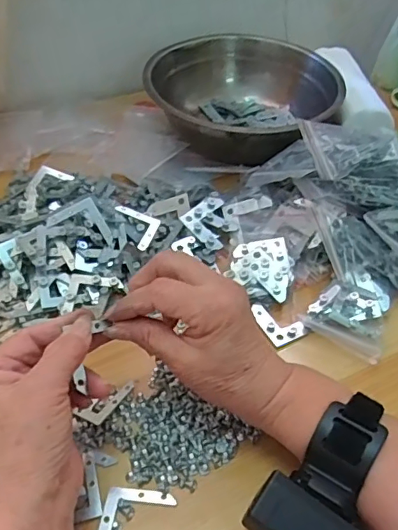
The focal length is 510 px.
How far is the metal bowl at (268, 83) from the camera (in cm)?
56.1
